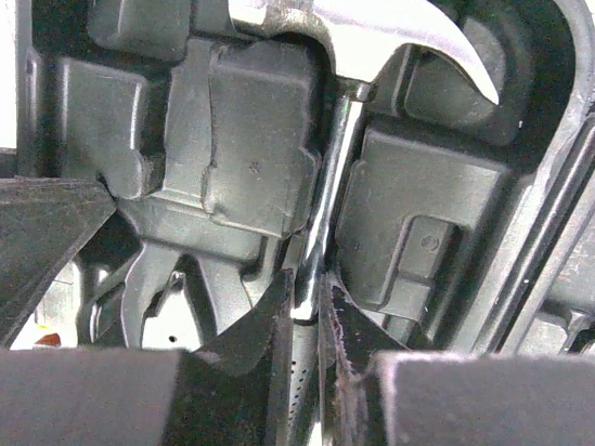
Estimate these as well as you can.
Prompt: How far off is the spot at 397,17 from whoever took this picture (cm)? Digits only.
Response: 8.6

Prompt: Measure the spot at 300,378 to the spot at 484,14, straight line. Use cm. Digits only.
Response: 11.4

Prompt: Estimate how far from the lens the spot at 145,236 is. Use cm. Digits only.
Response: 14.1

Prompt: Find the distance between the spot at 397,17 and the spot at 413,25. Use cm. Digits only.
Response: 0.4

Prompt: Please report the distance between the lens and the spot at 399,88. Use cm. Digits only.
Response: 10.2

Prompt: How far is the spot at 145,236 from the spot at 2,274 (cm)? Digits only.
Response: 4.2

Prompt: What's the camera depth reading for the spot at 484,14 (cm)? Digits only.
Response: 9.0

Prompt: I want to know how far the spot at 300,378 is from the camera. Use cm. Digits only.
Response: 13.8

